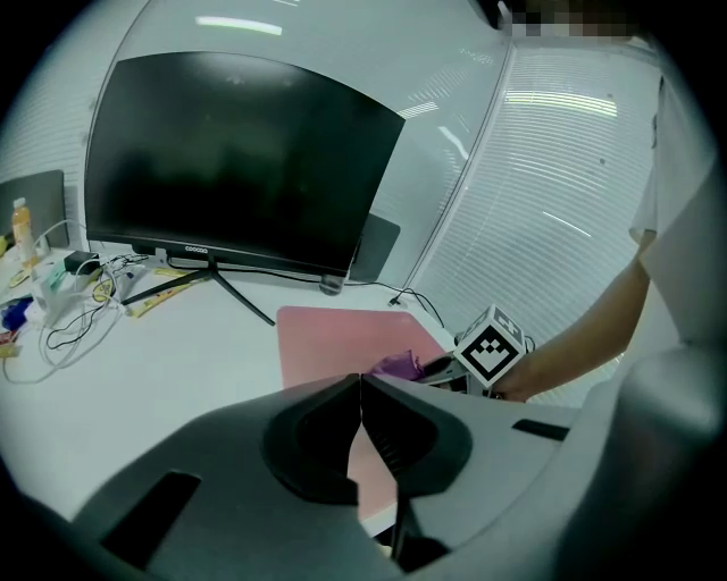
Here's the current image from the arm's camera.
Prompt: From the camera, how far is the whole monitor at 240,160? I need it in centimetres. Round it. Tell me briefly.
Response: From where the picture was taken, the whole monitor at 240,160 is about 20 centimetres away.

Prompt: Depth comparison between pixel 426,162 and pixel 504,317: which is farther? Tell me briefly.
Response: For pixel 426,162 versus pixel 504,317, the deeper object is pixel 426,162.

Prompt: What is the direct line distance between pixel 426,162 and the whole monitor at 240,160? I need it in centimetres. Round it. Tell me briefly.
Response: The distance from pixel 426,162 to the whole monitor at 240,160 is 60 centimetres.

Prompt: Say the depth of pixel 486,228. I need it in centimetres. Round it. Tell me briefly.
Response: From the lens, pixel 486,228 is about 55 centimetres away.

